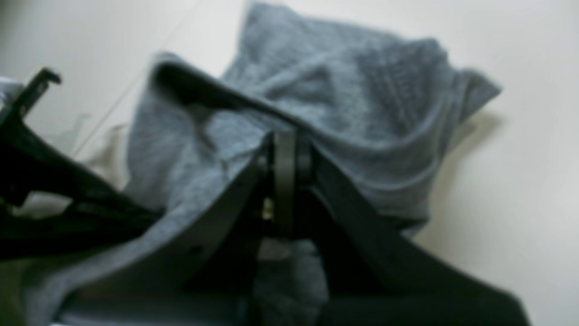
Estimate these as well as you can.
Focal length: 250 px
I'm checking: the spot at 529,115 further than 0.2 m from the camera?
No
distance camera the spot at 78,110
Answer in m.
That's 0.237 m.
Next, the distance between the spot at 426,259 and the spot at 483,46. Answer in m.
About 0.143 m, straight-line.
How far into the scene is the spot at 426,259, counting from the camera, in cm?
The camera is 5.6 cm from the spot at 426,259.
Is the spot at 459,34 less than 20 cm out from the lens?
Yes
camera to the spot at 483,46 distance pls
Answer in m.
About 0.138 m.
